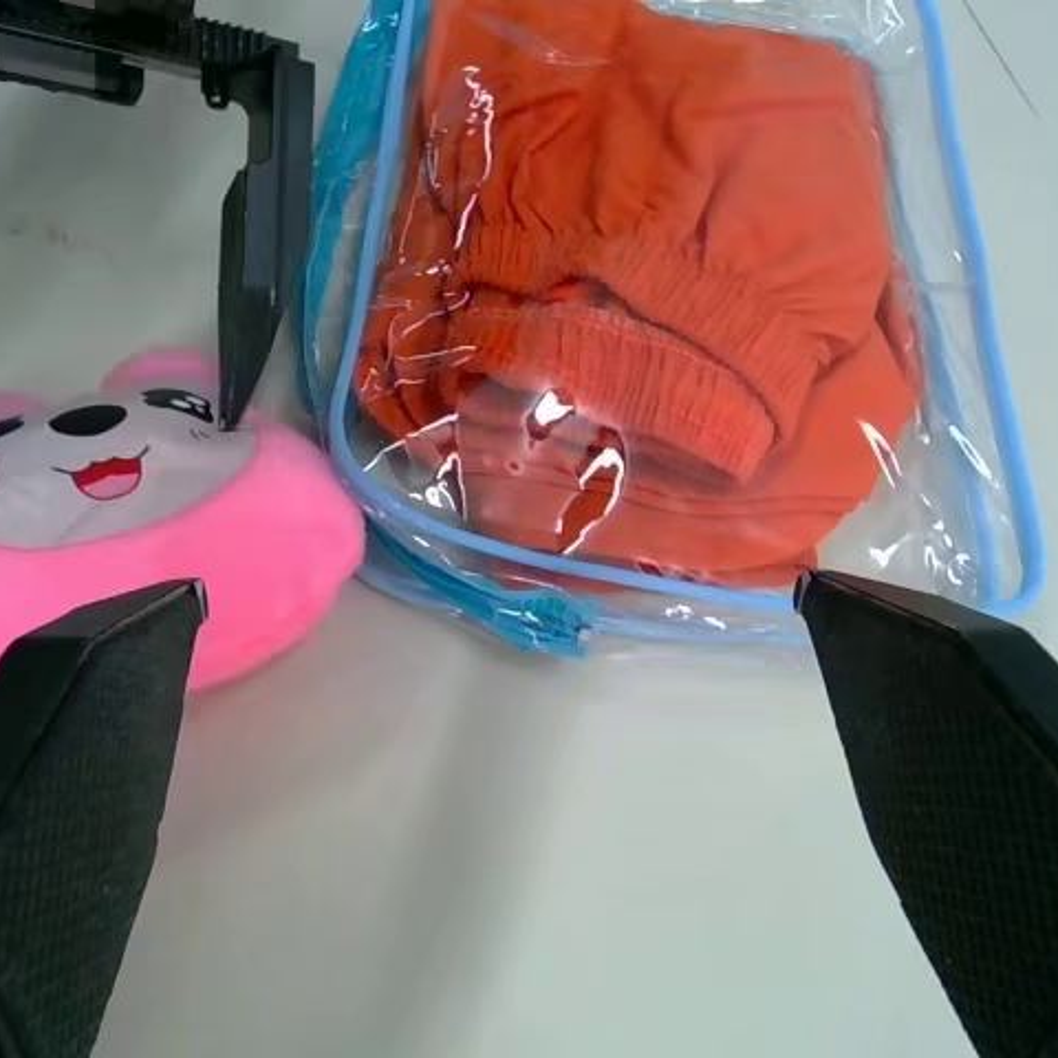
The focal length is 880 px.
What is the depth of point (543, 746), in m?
0.208
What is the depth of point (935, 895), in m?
0.075
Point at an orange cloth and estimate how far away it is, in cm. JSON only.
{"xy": [642, 329], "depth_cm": 22.9}
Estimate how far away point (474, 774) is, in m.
0.204
